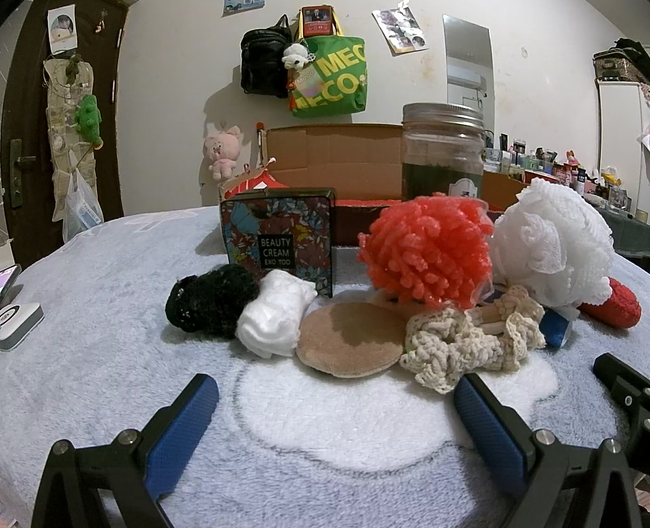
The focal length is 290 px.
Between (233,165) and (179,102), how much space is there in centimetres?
48.4

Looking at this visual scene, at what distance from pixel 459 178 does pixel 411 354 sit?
0.112 meters

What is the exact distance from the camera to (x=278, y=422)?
9.1cm

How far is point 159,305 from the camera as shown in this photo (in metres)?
0.171

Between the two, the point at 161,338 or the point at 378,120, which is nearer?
the point at 161,338

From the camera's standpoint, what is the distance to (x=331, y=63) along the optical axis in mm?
944

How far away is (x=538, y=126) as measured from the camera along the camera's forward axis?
1.181 meters

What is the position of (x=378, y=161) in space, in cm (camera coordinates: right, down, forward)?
(9.1, -18.1, 47.1)

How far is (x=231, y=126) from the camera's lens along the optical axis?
1.204 m

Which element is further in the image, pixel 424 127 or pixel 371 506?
pixel 424 127

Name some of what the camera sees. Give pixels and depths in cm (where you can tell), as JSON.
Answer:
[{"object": "red plush pouch", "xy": [614, 303]}, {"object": "cream crochet scrunchie", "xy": [465, 340], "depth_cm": 10.2}, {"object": "open cardboard box", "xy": [335, 159], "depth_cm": 47.1}, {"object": "large glass jar", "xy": [442, 149]}, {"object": "blue fleece blanket", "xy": [102, 391], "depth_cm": 9.5}, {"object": "patterned Beauty Cream tin", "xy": [279, 242], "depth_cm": 16.9}]

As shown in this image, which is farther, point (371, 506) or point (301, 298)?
point (301, 298)

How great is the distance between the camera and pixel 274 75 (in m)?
0.982

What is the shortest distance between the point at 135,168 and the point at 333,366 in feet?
5.326

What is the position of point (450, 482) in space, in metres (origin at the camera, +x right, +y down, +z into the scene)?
(0.039, 0.067, 0.063)

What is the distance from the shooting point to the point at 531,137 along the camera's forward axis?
1213 mm

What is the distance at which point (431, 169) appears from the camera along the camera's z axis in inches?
6.32

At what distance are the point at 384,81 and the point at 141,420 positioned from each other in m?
1.459
